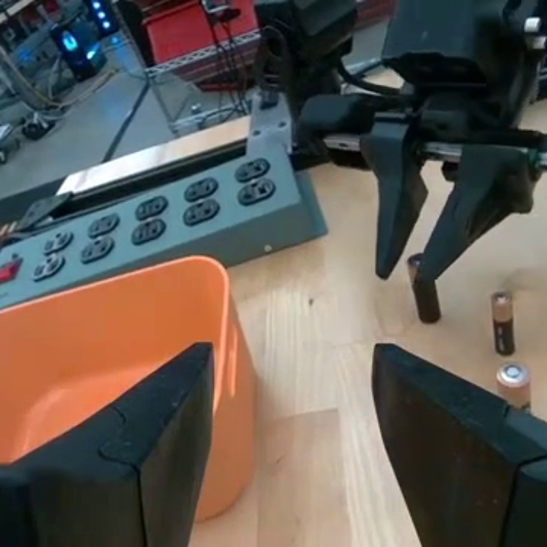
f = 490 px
Operator: Of right or left, which half of the picture contains the battery at 424,306? Return JSON.
Robot: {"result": "right"}
Operator: If the camera pans steadily, which direction, left or right, keeps the orange bin at 49,359 in view the longest? Return JSON.
Robot: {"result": "left"}
